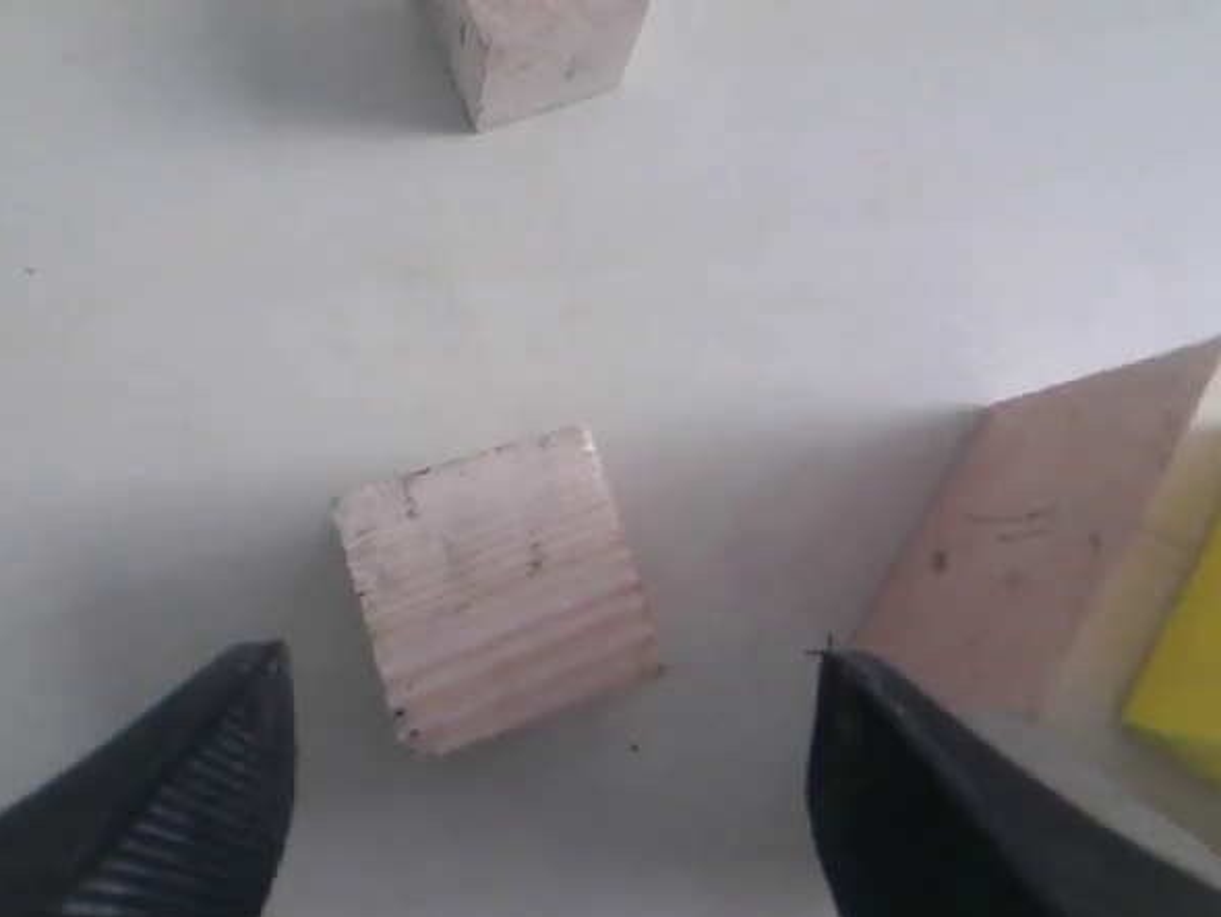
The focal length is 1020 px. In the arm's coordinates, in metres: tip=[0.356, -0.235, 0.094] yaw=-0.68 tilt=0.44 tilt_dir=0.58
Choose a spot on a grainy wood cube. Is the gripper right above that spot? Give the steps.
Grainy wood cube: at (505, 611)
Going straight down, the gripper lands at: (511, 648)
Error right in the picture ≈ -0.001 m
Error up in the picture ≈ 0.007 m
Picture right, in the arm's axes = (cos(yaw), sin(yaw)) = (cos(-0.68), sin(-0.68)) = (0.778, -0.629)
Picture up, in the arm's axes = (-sin(yaw), cos(yaw)) = (0.629, 0.778)
Move = error right × picture right + error up × picture up = -0.001 × (0.778, -0.629) + 0.007 × (0.629, 0.778) = (0.004, 0.006) m
Goal = tip + move = (0.356, -0.235) + (0.004, 0.006) = (0.360, -0.229) m
Distance to move = √(0.004² + 0.006²) = 0.007 m
Lined up (within 0.02 m)? 0.007 < 0.02, so yes
